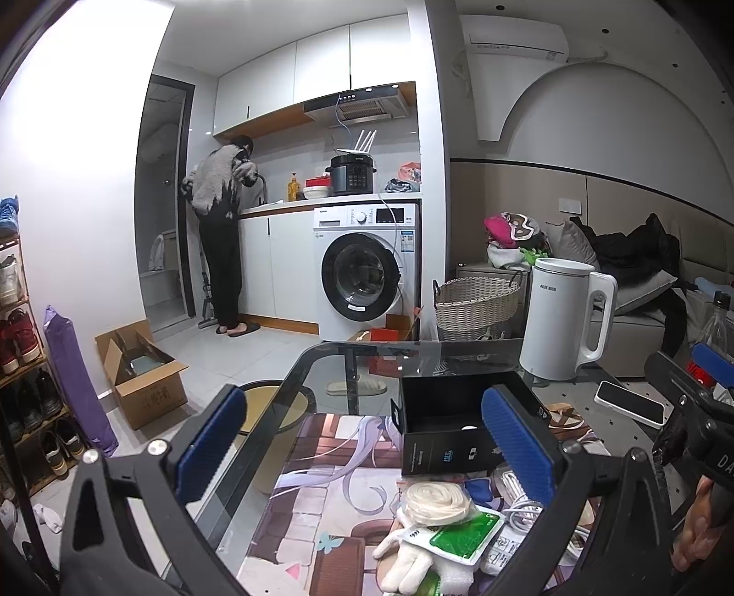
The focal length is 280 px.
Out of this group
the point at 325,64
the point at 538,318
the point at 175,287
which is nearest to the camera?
the point at 538,318

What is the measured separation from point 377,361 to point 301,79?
2.088m

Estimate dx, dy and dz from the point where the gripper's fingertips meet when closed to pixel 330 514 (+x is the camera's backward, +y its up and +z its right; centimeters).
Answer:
(-10.1, -18.3, -3.6)

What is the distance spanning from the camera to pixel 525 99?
1394 millimetres

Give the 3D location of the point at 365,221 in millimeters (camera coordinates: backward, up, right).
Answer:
(-1465, 446, 1)

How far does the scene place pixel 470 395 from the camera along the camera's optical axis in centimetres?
37.6

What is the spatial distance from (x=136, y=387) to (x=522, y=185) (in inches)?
94.49

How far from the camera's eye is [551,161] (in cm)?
147.6

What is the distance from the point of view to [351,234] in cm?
147.3

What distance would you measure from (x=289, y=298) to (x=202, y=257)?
2.978 ft

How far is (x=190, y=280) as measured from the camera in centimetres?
202.1

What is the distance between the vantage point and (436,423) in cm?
37.4

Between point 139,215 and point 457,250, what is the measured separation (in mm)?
2440

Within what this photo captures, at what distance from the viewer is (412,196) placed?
141.5cm

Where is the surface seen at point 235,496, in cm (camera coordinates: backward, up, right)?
(-24.5, -22.2, -15.0)

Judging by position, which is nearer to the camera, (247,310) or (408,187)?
(408,187)

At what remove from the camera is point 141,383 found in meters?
0.793

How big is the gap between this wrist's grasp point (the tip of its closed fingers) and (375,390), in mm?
415

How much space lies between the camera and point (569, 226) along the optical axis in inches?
42.01

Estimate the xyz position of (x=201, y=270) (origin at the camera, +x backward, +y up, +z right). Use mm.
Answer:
(-2045, 285, -1357)

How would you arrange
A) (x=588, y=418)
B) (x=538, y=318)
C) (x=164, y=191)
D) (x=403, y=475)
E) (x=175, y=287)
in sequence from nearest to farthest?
1. (x=403, y=475)
2. (x=588, y=418)
3. (x=538, y=318)
4. (x=164, y=191)
5. (x=175, y=287)

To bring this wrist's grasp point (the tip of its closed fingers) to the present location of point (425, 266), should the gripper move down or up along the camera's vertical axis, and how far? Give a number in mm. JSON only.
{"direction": "up", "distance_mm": 239}

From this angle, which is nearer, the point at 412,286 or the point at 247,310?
the point at 412,286

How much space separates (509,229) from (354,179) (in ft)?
3.188

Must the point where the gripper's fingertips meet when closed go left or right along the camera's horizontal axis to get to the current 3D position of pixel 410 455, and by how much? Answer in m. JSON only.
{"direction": "right", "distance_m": 0.049}

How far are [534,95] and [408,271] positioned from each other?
1709 millimetres

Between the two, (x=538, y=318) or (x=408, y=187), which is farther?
(x=408, y=187)
